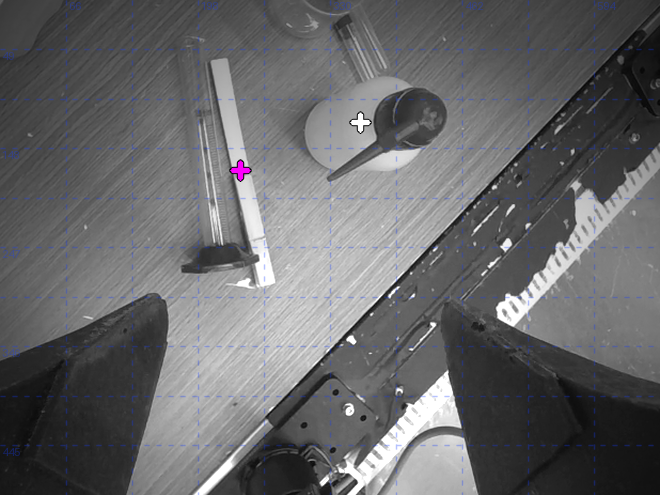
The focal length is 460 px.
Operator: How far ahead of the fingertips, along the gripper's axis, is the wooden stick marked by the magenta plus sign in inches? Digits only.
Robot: 7.6
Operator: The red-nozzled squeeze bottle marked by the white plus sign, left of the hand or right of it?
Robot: right
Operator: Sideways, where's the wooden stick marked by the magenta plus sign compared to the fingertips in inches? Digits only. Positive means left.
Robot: 2.0
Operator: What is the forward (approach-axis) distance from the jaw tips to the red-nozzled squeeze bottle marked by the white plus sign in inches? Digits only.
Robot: 6.1
